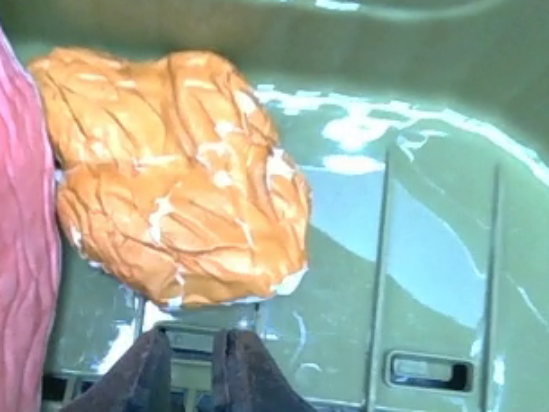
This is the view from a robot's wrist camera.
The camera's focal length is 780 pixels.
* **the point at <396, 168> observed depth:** 23 centimeters
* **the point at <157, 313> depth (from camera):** 21 centimeters
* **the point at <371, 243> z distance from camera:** 22 centimeters
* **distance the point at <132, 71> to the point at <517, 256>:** 12 centimeters
